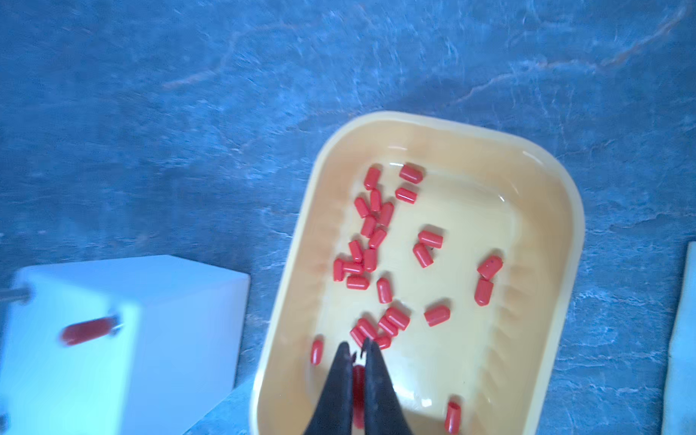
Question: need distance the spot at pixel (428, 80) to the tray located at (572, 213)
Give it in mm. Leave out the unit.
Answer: 153

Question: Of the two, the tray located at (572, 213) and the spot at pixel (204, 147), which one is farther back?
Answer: spot at pixel (204, 147)

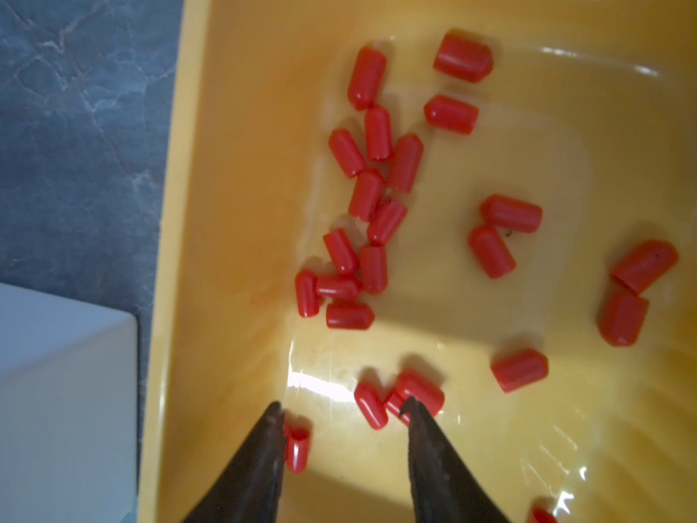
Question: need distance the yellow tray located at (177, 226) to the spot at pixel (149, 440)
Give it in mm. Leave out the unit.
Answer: 52

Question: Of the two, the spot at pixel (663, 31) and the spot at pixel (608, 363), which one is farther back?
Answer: spot at pixel (608, 363)

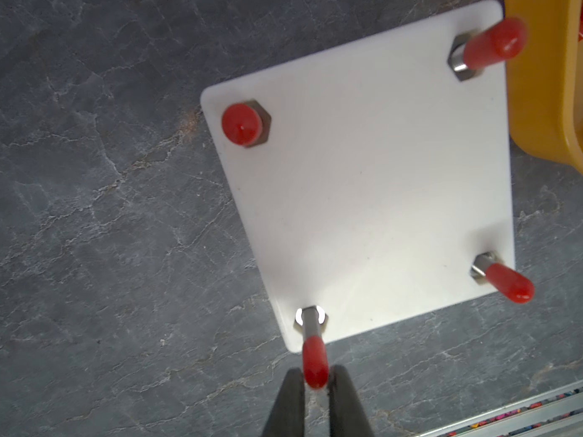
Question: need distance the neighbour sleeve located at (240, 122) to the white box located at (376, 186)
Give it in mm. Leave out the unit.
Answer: 54

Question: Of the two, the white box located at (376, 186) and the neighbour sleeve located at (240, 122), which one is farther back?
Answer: white box

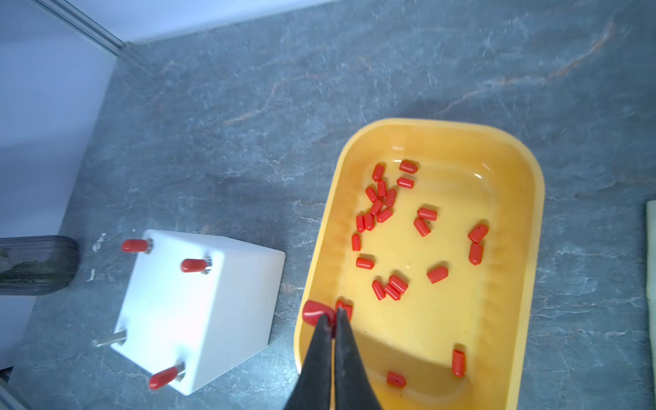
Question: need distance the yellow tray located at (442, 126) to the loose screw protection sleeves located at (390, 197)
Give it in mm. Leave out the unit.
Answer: 87

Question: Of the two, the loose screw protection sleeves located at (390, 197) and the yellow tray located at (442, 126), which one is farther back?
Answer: loose screw protection sleeves

